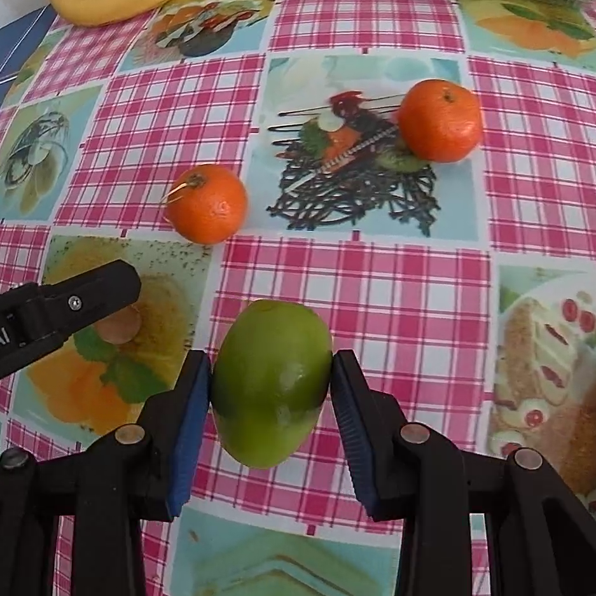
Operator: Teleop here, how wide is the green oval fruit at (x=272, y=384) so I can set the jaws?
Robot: ~0.033 meters
